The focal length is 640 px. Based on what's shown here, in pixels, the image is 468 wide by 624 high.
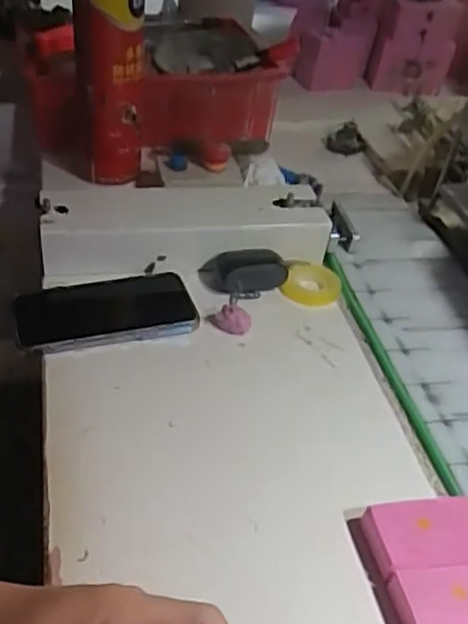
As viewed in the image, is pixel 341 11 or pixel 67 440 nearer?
pixel 67 440

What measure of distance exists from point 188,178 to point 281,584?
1.381ft

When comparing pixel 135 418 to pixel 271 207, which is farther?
pixel 271 207

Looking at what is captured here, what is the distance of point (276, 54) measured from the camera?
738 millimetres

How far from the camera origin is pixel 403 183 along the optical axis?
2.501 feet

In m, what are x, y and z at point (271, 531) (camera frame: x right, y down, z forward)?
(0.023, 0.135, 0.380)

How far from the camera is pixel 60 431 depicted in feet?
1.392

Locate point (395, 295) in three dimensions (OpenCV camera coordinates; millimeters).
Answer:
(136, -11, 572)

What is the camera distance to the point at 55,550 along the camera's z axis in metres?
0.348

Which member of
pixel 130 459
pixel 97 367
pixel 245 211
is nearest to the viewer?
pixel 130 459

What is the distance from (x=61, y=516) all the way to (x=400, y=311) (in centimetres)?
33.1

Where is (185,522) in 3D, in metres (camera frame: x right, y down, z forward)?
(-0.031, 0.132, 0.383)

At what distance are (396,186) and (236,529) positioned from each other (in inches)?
19.95

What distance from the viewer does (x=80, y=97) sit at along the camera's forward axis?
0.666m

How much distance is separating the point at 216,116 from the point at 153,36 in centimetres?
12.0

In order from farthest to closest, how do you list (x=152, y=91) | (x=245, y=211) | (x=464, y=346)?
(x=152, y=91) > (x=245, y=211) > (x=464, y=346)

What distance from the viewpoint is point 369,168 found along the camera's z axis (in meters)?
0.821

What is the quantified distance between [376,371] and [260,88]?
0.383 m

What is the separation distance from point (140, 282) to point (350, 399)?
0.211 metres

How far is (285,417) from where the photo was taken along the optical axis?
448mm

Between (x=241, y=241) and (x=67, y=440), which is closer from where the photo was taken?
(x=67, y=440)

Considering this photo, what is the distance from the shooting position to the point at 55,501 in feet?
1.240

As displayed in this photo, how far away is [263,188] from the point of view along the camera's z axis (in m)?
0.646
